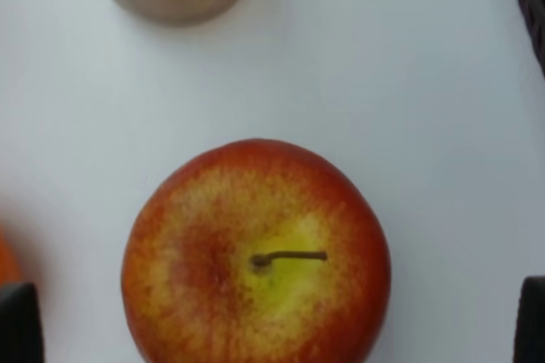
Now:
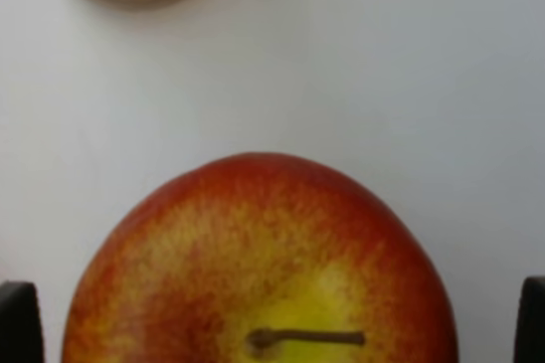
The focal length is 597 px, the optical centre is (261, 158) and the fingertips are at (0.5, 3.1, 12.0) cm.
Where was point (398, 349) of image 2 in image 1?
[348, 270]
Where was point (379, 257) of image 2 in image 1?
[341, 212]
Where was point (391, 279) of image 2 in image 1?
[348, 227]
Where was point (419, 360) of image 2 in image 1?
[361, 278]
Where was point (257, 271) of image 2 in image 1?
[259, 215]
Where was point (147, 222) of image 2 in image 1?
[187, 179]
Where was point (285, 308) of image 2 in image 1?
[276, 242]
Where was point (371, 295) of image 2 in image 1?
[334, 236]
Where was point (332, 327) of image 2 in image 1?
[307, 250]
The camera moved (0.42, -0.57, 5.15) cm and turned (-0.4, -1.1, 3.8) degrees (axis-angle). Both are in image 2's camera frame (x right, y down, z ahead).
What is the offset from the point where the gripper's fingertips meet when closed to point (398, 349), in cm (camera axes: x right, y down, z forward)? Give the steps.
Same point in image 1: (348, 270)
Lens distortion: small
Without the rotation = (348, 270) rotated by (0.4, 1.1, -3.8) degrees = (367, 260)
Disparity in y = 260 − 349 = -89 px
Pixels from centre = 260 − 158 = 102 px
Depth = (focal length × move down − pixels from centre × move ahead) ÷ disparity = (597 × (-0.57) − 102 × 5.15) ÷ (-89) = (-340.29 − 525.3) ÷ (-89) = -865.59 ÷ (-89) = 9.7 cm
Right of the camera = (x − centre x) × depth ÷ focal length = (398 − 261) × 9.7 ÷ 597 = 2.2 cm
Down from the camera = (y − centre y) × depth ÷ focal length = (349 − 158) × 9.7 ÷ 597 = 3.1 cm
From the fingertips = (right, down, depth) − fingertips = (2.2, 3.1, 9.7) − (0.5, 3.1, 12.0) = (1.7, 0.0, -2.3) cm
If I closed now, would that point be between the fingertips? yes
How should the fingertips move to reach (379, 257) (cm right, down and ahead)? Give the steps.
Same point in image 1: (341, 212)
Lens distortion: small
Without the rotation = (341, 212) rotated by (0.4, 1.1, -3.8) degrees = (356, 202)
Disparity in y = 202 − 257 = -55 px
Pixels from centre = 202 − 158 = 44 px
Depth = (focal length × move down − pixels from centre × move ahead) ÷ disparity = (597 × (-0.57) − 44 × 5.15) ÷ (-55) = (-340.29 − 226.6) ÷ (-55) = -566.89 ÷ (-55) = 10.3 cm
Right of the camera = (x − centre x) × depth ÷ focal length = (379 − 261) × 10.3 ÷ 597 = 2.0 cm
Down from the camera = (y − centre y) × depth ÷ focal length = (257 − 158) × 10.3 ÷ 597 = 1.7 cm
From the fingertips = (right, down, depth) − fingertips = (2.0, 1.7, 10.3) − (0.5, 3.1, 12.0) = (1.5, -1.4, -1.7) cm
If I closed now, would that point be between the fingertips? no
